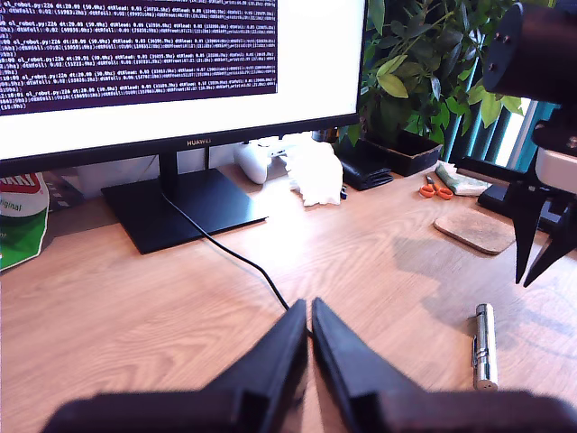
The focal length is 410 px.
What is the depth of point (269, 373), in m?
0.086
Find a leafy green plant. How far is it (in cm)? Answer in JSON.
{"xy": [425, 45], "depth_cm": 67.8}
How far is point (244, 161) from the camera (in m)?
0.691
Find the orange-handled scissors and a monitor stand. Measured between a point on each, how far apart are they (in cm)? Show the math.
Orange-handled scissors: pixel (431, 188), depth ≈ 71.4 cm
Monitor stand: pixel (209, 198), depth ≈ 61.8 cm
Gap across the image ≈ 36.8 cm
Depth gap = 71.4 - 61.8 = 9.6 cm
Straight-line distance = sqrt(gap across the image^2 + depth gap^2) = sqrt(36.8^2 + 9.6^2) = 38.0 cm
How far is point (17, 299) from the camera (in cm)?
41.1
